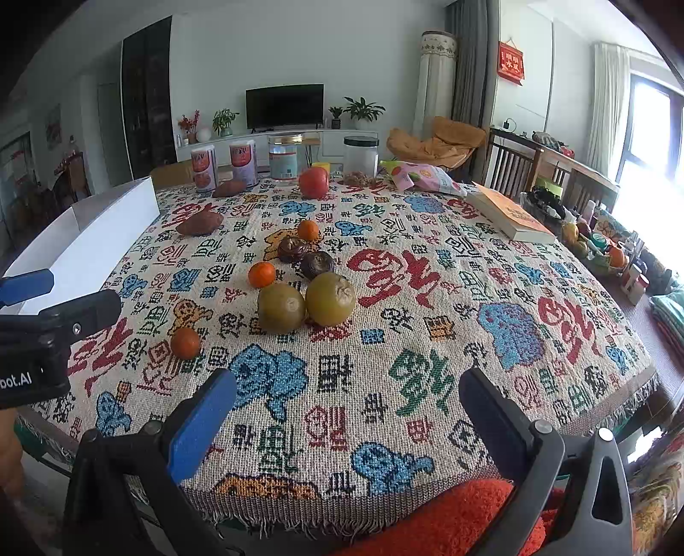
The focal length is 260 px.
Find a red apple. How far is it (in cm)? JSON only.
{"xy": [314, 180], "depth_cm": 48.3}
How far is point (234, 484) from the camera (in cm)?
14.1
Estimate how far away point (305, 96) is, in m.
2.235
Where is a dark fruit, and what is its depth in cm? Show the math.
Location: (281, 307)
Endpoints: (281, 282), (281, 334)
Span in pixels = 334 - 282 = 52 px
Actual span ≈ 4.7 cm
Depth = focal length × actual span / span in pixels = 260 × 4.7 / 52 = 23.5 cm
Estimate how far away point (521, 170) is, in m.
1.555
